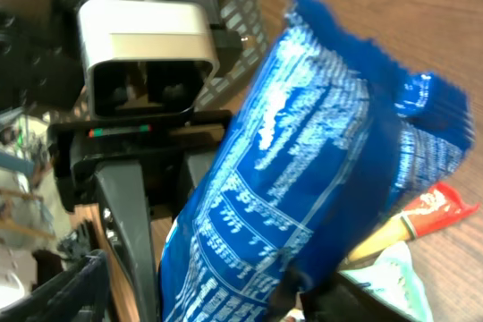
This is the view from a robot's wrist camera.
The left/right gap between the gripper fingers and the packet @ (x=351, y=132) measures 2.9 cm to the right.
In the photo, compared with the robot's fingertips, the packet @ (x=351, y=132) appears higher.
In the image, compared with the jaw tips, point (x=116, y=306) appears lower.
